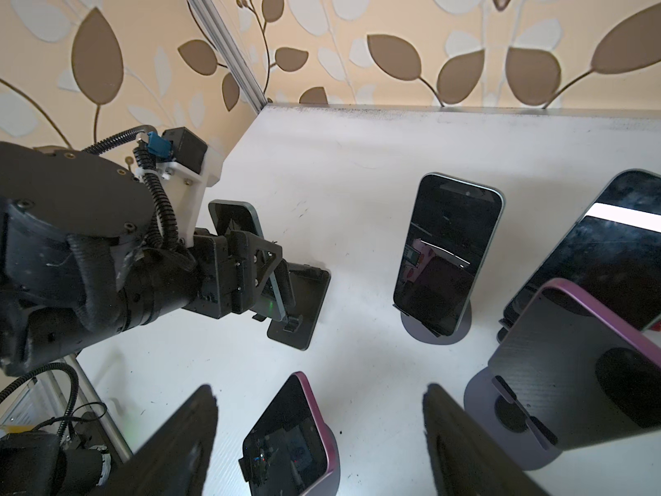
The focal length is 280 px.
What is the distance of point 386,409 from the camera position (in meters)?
0.326

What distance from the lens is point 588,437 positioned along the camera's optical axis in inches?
7.61

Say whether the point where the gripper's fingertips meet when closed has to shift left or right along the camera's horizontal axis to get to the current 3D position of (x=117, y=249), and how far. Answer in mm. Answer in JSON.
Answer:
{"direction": "left", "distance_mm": 108}

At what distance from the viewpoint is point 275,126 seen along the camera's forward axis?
0.689 meters

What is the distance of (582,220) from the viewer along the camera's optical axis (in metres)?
0.223

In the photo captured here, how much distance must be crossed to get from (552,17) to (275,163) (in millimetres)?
495

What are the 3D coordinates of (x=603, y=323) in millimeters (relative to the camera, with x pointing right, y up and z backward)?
(131, -34, -142)

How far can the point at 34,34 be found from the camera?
1.376ft

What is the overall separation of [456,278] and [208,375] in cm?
37.9

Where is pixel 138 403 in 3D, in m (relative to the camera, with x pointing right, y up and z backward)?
(-0.315, -0.236, -0.442)

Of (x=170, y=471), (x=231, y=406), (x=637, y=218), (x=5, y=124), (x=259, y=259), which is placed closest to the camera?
(x=170, y=471)

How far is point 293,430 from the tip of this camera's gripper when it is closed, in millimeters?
169

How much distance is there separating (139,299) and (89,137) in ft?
1.687

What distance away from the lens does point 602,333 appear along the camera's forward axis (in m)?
0.145

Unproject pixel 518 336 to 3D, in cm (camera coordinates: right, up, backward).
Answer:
(13.2, -5.8, -20.6)

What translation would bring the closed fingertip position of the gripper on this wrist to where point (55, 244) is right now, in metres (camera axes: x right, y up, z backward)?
(-0.124, 0.050, -0.026)

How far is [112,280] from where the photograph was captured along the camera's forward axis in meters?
0.140

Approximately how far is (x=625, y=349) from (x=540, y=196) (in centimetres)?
30.0

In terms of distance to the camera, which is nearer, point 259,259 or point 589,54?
point 259,259

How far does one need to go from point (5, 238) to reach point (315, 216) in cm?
40.3

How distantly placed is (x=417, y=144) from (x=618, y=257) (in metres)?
0.341

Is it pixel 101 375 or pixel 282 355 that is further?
pixel 101 375

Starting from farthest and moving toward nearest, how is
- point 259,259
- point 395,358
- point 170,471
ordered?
1. point 395,358
2. point 259,259
3. point 170,471

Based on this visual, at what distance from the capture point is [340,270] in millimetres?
433

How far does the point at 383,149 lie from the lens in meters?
0.520

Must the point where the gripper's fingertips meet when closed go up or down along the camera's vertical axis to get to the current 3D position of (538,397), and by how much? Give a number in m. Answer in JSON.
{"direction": "down", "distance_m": 0.054}

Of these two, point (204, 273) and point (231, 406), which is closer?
point (204, 273)
